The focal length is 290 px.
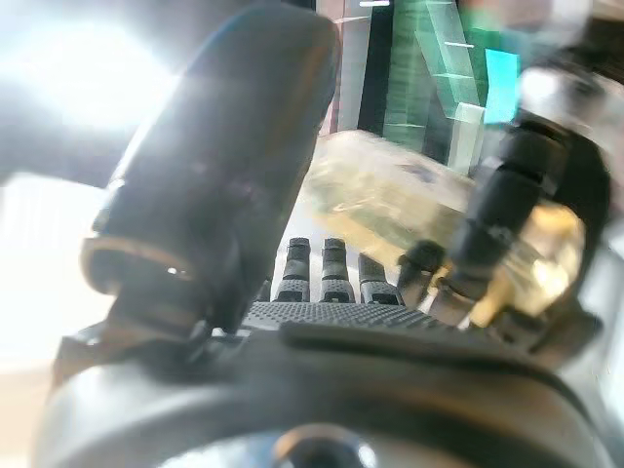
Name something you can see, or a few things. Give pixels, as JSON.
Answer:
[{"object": "bottle", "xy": [419, 200]}]

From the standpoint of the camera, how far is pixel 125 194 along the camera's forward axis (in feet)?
0.153

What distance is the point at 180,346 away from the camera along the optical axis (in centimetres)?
4.8

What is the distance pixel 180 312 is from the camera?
0.048m
